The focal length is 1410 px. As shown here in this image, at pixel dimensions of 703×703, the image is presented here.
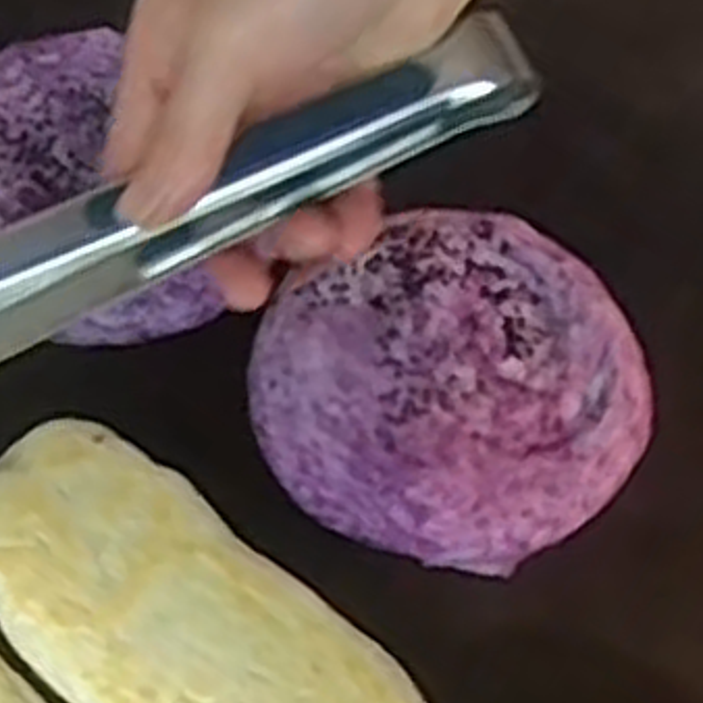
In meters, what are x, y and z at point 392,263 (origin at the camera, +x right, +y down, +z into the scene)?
(0.012, -0.028, 0.442)

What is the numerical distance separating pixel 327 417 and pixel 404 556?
46mm

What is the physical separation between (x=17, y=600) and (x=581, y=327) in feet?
0.603

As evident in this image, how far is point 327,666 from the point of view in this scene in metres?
0.375

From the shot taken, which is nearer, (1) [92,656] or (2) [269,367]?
(1) [92,656]

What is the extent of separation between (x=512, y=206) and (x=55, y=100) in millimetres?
154

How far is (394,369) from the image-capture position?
0.418 m

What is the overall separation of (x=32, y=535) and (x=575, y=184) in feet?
0.701

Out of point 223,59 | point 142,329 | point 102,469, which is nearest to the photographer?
point 223,59

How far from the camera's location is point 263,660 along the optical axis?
37.4 cm

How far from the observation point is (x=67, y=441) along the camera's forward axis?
0.396m

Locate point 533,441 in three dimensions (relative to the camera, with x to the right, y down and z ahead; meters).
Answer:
(0.053, 0.026, 0.416)

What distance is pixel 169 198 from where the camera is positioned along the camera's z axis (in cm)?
37.0

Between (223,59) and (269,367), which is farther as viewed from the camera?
(269,367)

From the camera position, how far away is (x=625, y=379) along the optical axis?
42.2cm

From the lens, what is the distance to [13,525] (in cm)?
38.5

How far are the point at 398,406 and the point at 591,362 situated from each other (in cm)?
6.0

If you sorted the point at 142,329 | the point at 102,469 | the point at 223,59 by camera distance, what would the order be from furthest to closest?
the point at 142,329 > the point at 102,469 > the point at 223,59

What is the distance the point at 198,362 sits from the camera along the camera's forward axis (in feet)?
1.428

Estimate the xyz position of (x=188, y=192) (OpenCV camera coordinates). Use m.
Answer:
(-0.043, -0.042, 0.371)

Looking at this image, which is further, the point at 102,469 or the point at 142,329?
the point at 142,329

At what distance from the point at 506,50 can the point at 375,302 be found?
0.088 meters

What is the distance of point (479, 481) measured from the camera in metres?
0.406
